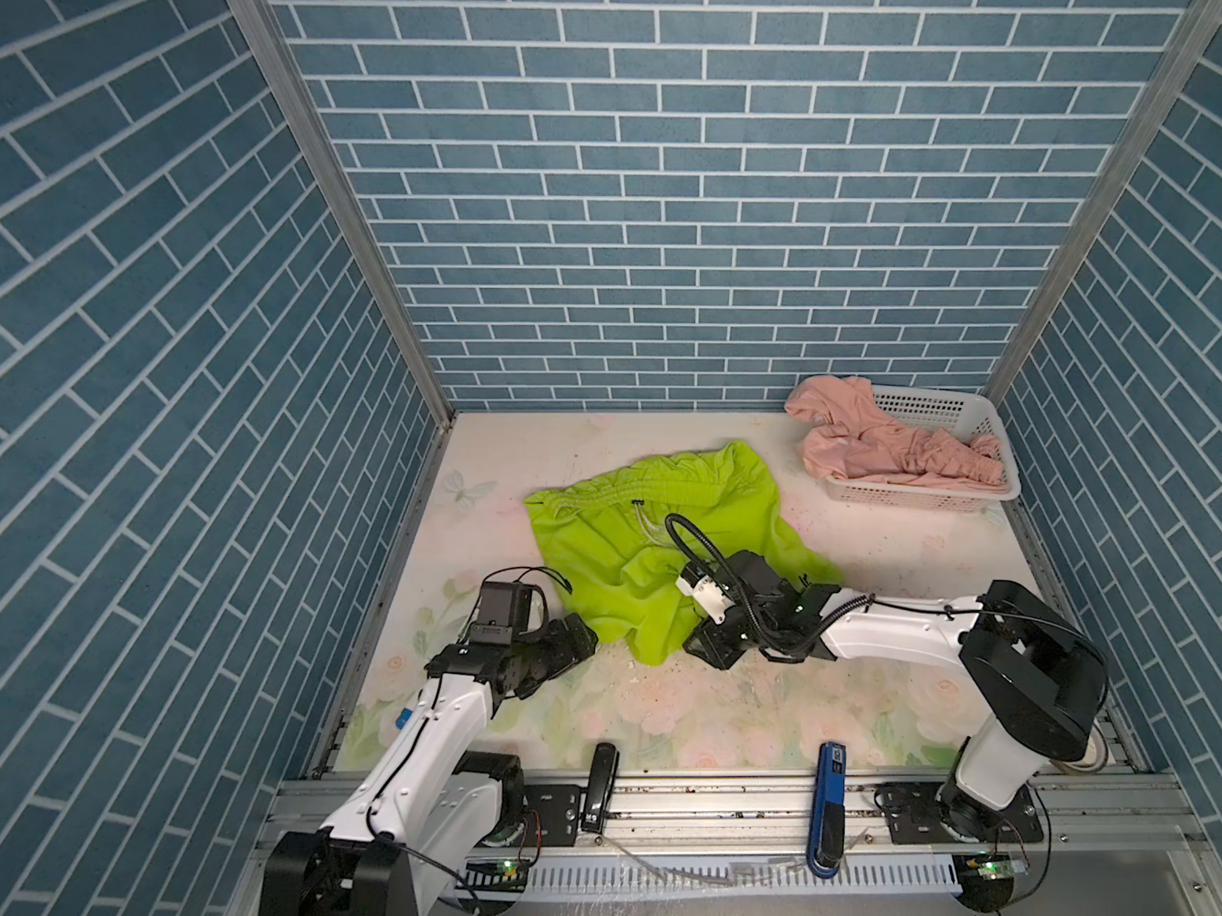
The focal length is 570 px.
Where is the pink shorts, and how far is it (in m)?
(842, 433), 1.102 m
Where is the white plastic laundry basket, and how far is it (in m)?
(971, 414), 1.149 m
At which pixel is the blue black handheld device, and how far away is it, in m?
(827, 826), 0.722 m
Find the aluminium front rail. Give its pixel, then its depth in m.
(718, 814), 0.768 m
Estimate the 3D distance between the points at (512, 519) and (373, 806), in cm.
65.8
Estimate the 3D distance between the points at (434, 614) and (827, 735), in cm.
65.7
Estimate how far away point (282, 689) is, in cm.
78.3
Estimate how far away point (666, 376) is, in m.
1.216
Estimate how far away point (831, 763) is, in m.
0.763
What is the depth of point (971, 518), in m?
1.069
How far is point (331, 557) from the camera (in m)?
0.894
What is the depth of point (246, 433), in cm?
72.3
